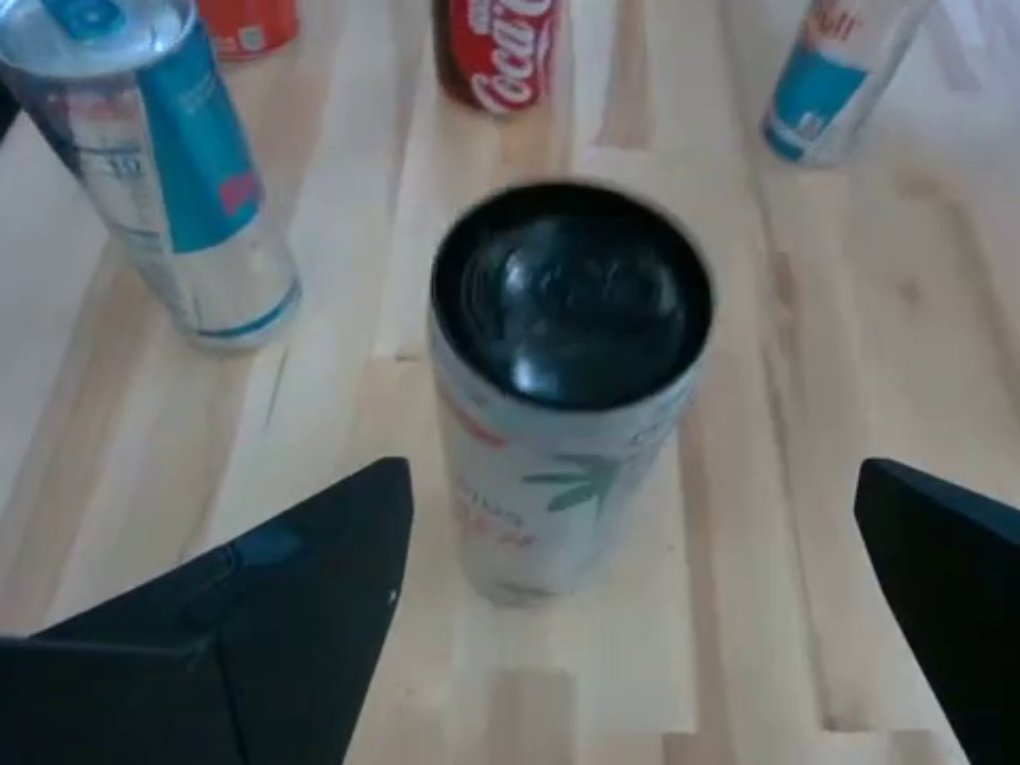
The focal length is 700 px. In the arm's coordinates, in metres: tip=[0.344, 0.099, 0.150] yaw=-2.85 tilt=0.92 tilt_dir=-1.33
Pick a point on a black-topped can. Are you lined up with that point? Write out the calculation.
Black-topped can: at (570, 277)
Going straight down, the gripper lands at: (589, 668)
Offset right in the image ≈ -0.014 m
Offset up in the image ≈ 0.045 m
Image right, in the arm's axes = (cos(yaw), sin(yaw)) = (cos(-2.85), sin(-2.85)) = (-0.958, -0.287)
Image up, in the arm's axes = (-sin(yaw), cos(yaw)) = (0.287, -0.958)
Move = offset right × image right + offset up × image up = -0.014 × (-0.958, -0.287) + 0.045 × (0.287, -0.958) = (0.026, -0.039) m
Goal = tip + move = (0.344, 0.099) + (0.026, -0.039) = (0.370, 0.060) m
Length of the move = √(0.026² + (-0.039)²) = 0.047 m
Lined up (within 0.02 m)? 0.047 ≥ 0.02, so no
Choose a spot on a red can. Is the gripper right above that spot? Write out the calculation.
Red can: at (494, 32)
Going straight down, the gripper lands at: (589, 668)
Offset right in the image ≈ -0.051 m
Offset up in the image ≈ 0.269 m
Image right, in the arm's axes = (cos(yaw), sin(yaw)) = (cos(-2.85), sin(-2.85)) = (-0.958, -0.287)
Image up, in the arm's axes = (-sin(yaw), cos(yaw)) = (0.287, -0.958)
Move = offset right × image right + offset up × image up = -0.051 × (-0.958, -0.287) + 0.269 × (0.287, -0.958) = (0.126, -0.243) m
Goal = tip + move = (0.344, 0.099) + (0.126, -0.243) = (0.470, -0.144) m
Length of the move = √(0.126² + (-0.243)²) = 0.274 m
Lined up (within 0.02 m)? 0.274 ≥ 0.02, so no
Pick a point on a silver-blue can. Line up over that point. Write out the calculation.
Silver-blue can: at (107, 62)
Going straight down, the gripper lands at: (589, 668)
Offset right in the image ≈ -0.136 m
Offset up in the image ≈ 0.121 m
Image right, in the arm's axes = (cos(yaw), sin(yaw)) = (cos(-2.85), sin(-2.85)) = (-0.958, -0.287)
Image up, in the arm's axes = (-sin(yaw), cos(yaw)) = (0.287, -0.958)
Move = offset right × image right + offset up × image up = -0.136 × (-0.958, -0.287) + 0.121 × (0.287, -0.958) = (0.165, -0.077) m
Goal = tip + move = (0.344, 0.099) + (0.165, -0.077) = (0.509, 0.022) m
Length of the move = √(0.165² + (-0.077)²) = 0.182 m
Lined up before moving (within 0.02 m)? 0.182 ≥ 0.02, so no
